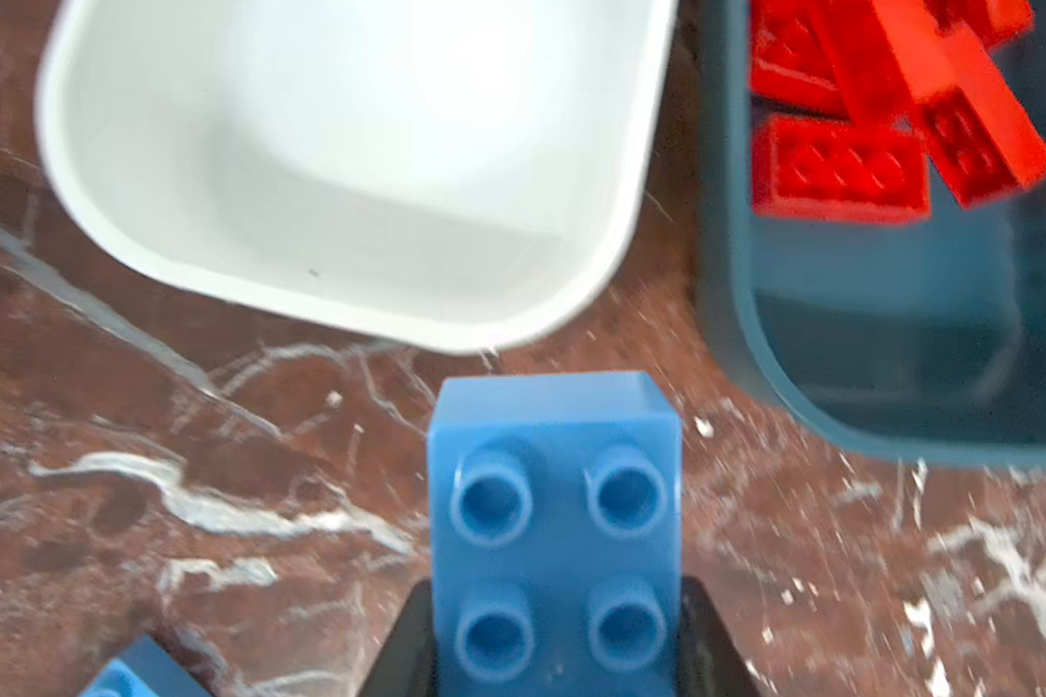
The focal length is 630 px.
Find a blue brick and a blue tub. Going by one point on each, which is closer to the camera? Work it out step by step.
Blue brick: at (554, 456), depth ≈ 7.6 cm
Blue tub: at (997, 335), depth ≈ 26.1 cm
Comparison: 7.6 < 26.1
Answer: blue brick
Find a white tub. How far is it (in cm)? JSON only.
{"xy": [353, 73], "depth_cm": 24.3}
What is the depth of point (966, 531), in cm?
25.1
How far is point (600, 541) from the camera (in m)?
0.08
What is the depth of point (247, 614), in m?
0.21
